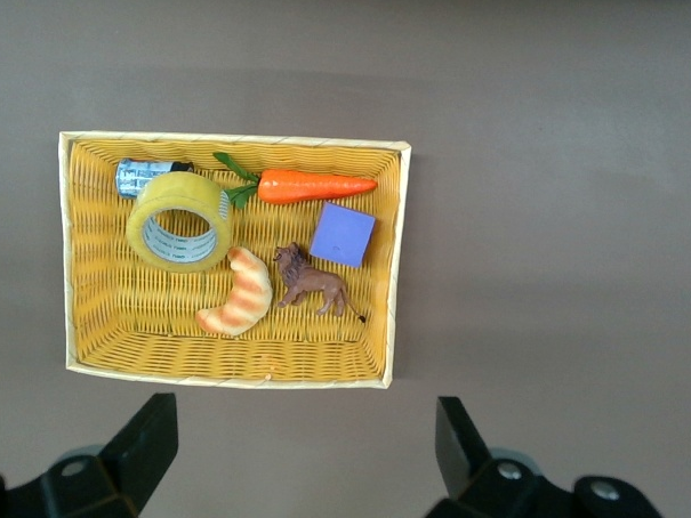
Query: How much space is there between your fingertips and the tape at x=189, y=192? Roughly is fine. Reply in plain English.
Result: Roughly 36 cm.
Query: If the hand keeps moving straight where it points, how far until the fingertips are level with the carrot at x=276, y=186? Roughly is fine. Reply in plain English.
Result: 37 cm forward.
Query: Compute the distance from the fingertips to the purple block at x=343, y=232. Roughly is fine. Reply in plain English.
Result: Looks like 35 cm.
Query: The carrot at x=276, y=186 is on the left or the right of the end effector? Reply in plain English.
Result: It's left for the carrot at x=276, y=186.
Query: Tool frame: the carrot at x=276, y=186's up/down offset from the tool axis? Roughly is fine. Reply in plain English.
Result: About 9 cm up.
